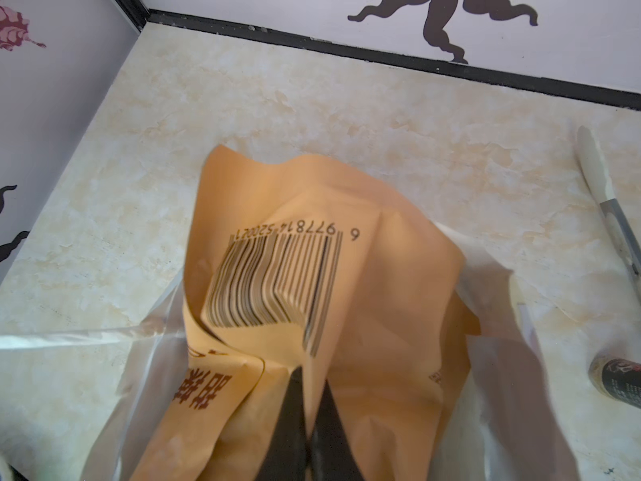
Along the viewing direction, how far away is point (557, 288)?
33 centimetres.
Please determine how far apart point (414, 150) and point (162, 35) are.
52 centimetres.
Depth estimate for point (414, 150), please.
39 centimetres.
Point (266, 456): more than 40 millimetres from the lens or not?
Yes.
